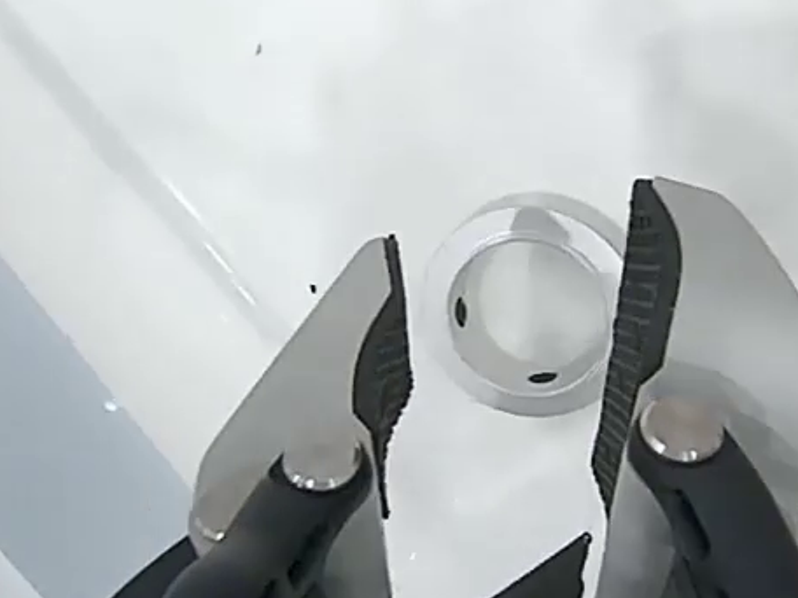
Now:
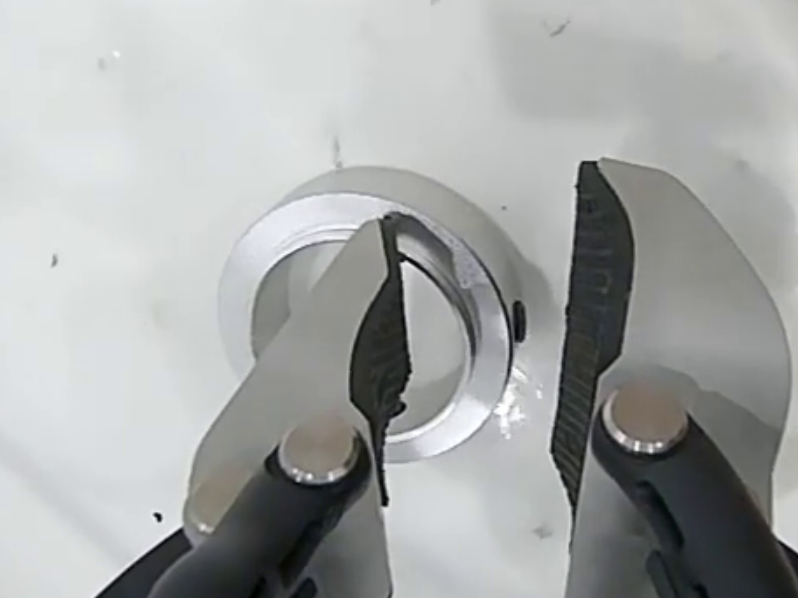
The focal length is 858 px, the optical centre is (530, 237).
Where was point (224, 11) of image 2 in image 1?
out of view
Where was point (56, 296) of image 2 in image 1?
[266, 90]
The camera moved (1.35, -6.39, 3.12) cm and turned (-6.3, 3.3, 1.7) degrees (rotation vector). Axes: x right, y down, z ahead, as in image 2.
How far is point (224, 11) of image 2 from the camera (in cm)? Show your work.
In image 1: out of view, so can't triangulate
Depth ≈ 13.0 cm
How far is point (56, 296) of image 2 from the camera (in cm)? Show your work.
In image 1: (266, 90)
Lens distortion: small
Without the rotation = (266, 90) rotated by (6.3, -3.3, -1.7) degrees = (197, -4)
Shift in y = -4 - 296 = -300 px
Pixels from centre = -4 - 237 = -241 px
Depth = (focal length * move down - pixels from centre * move ahead) / shift = (858 * (-6.39) - (-241) * 3.12) / (-300) = (-5482.62 - (-751.92)) / (-300) = -4730.7 / (-300) = 15.8 cm
